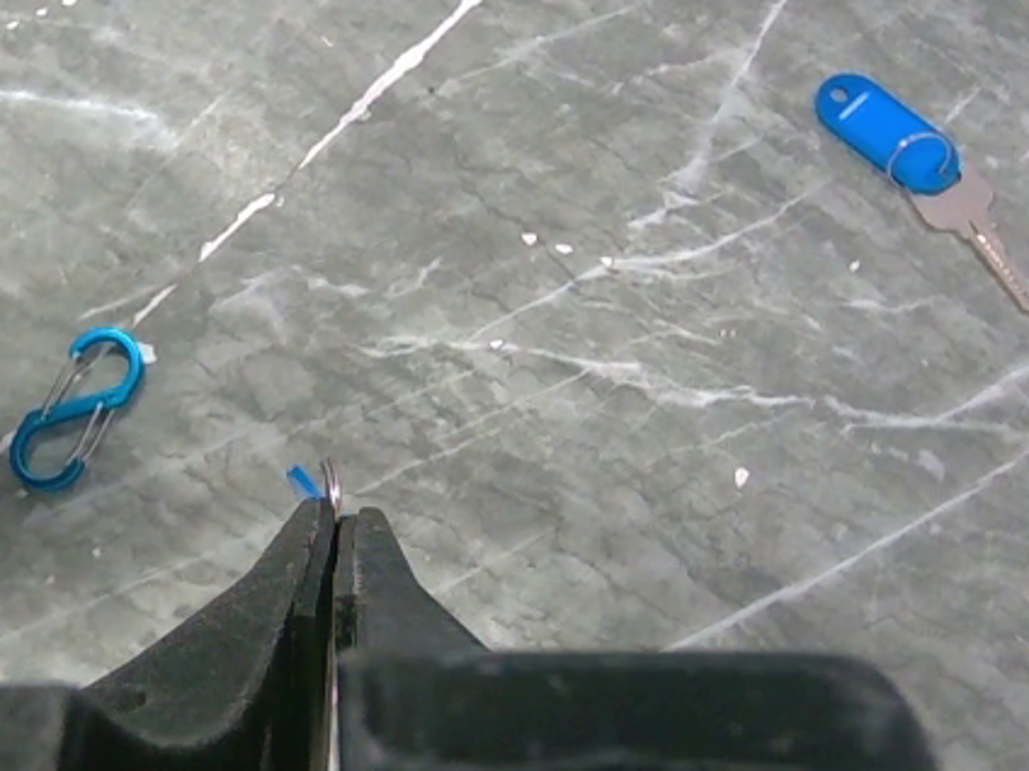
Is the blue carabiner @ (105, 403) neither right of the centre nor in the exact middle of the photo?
yes
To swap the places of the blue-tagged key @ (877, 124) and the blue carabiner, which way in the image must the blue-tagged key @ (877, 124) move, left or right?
left
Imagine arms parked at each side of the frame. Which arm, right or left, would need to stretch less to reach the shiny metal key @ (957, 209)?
right
